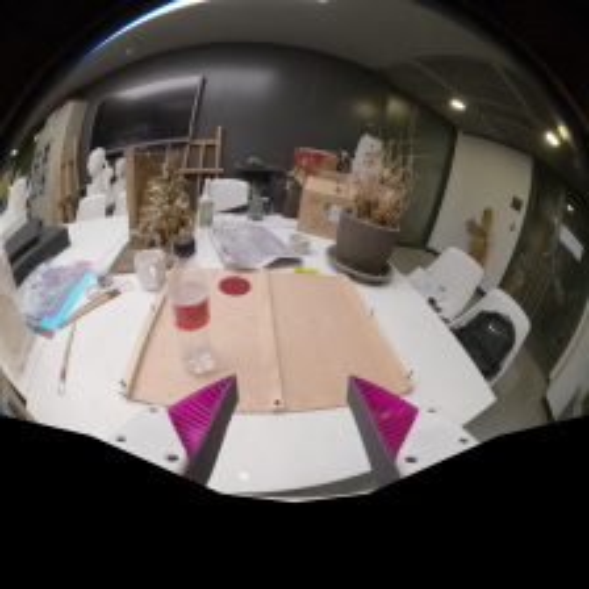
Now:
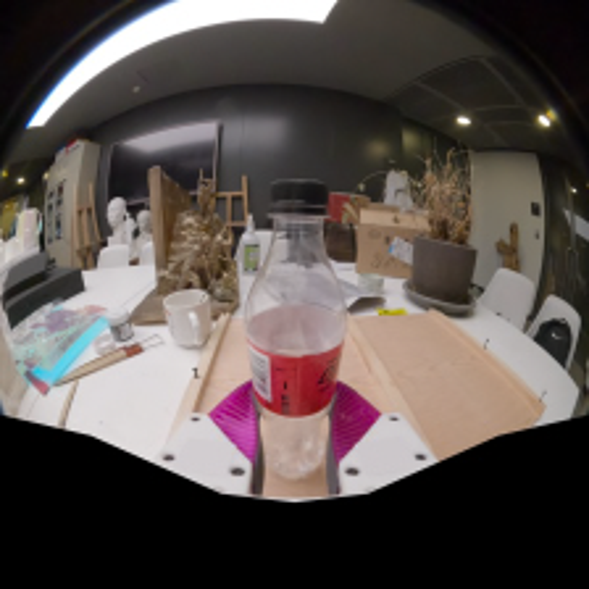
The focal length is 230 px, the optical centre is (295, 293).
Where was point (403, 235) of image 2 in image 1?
[343, 204]
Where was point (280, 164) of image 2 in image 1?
[256, 115]
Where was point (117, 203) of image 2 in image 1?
[97, 154]
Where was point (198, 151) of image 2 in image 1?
[179, 101]
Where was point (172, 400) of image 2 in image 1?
[138, 326]
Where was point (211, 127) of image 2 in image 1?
[195, 79]
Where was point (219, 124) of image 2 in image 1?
[203, 77]
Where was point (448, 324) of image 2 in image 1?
[350, 289]
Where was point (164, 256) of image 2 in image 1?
[135, 218]
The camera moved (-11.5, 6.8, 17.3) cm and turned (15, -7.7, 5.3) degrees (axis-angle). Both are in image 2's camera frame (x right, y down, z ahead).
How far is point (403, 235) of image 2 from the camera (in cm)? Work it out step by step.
Match in image 1: (343, 204)
Lens distortion: too large to triangulate
Depth: about 82.4 cm
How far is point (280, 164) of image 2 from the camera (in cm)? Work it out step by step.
Match in image 1: (256, 115)
Lens distortion: too large to triangulate
Depth: about 222.1 cm
